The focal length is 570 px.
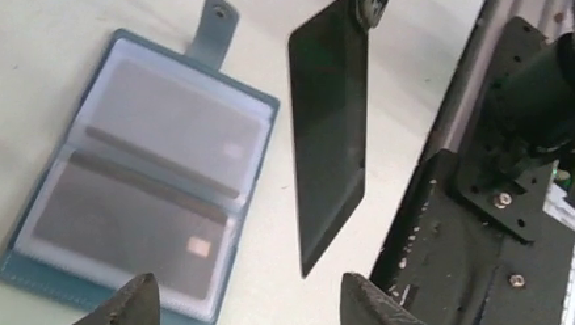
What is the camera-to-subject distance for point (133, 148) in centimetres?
28.6

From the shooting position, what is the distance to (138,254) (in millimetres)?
262

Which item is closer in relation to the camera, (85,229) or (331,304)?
(85,229)

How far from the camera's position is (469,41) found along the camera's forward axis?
48.1cm

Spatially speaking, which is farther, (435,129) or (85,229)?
(435,129)

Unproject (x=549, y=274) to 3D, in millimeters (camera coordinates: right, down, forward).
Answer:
(173, 75, 378)

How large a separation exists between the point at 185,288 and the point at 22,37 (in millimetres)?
162

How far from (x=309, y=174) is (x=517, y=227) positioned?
0.26 metres

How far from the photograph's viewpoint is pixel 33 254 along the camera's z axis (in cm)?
24.0

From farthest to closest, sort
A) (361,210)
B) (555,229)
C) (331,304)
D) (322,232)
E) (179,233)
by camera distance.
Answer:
(555,229) > (361,210) > (331,304) > (179,233) > (322,232)

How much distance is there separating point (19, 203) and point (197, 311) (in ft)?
0.33

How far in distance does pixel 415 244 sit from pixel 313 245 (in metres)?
0.18

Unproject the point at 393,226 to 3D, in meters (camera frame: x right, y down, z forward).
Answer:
(0.065, 0.040, 0.353)

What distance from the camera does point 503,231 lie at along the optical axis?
1.245 feet

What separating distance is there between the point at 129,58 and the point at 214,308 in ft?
0.47

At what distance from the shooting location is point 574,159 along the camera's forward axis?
44.9cm

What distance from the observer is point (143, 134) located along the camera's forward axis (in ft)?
0.96

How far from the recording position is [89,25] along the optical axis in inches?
12.64

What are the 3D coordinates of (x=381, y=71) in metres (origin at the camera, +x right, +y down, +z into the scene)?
(0.064, -0.062, 0.404)

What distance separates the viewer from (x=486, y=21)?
48.8 centimetres

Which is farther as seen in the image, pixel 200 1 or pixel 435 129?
pixel 435 129

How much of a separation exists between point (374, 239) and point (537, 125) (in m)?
0.15

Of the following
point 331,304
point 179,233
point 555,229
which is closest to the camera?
point 179,233
